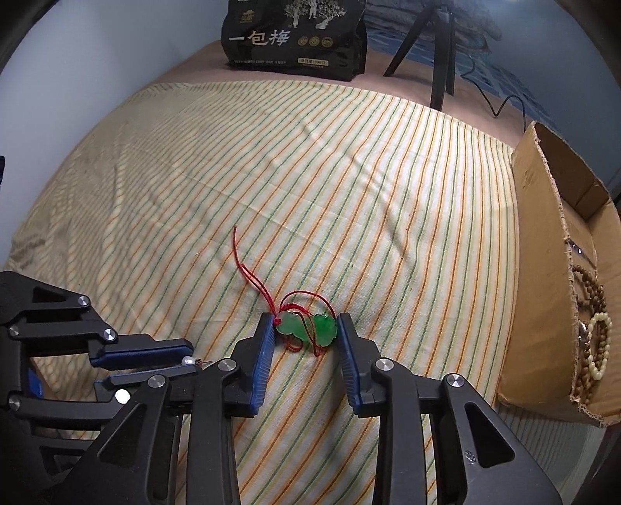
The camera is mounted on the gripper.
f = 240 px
In this picture, how far from the camera is the striped cloth at <310, 175>?
166mm
which is deeper the point at <486, 382> or the point at <287, 116>
the point at <287, 116>
the green jade pendant at <306, 328> further than 300mm from cam
Answer yes or no.
no
Order the point at <294, 317> and the point at <446, 400> by distance to the camera: which is closest?
the point at <446, 400>
Going by depth from the camera, is the point at <458, 200> the nearer one relative to the point at <428, 133>? Answer yes or no.
yes
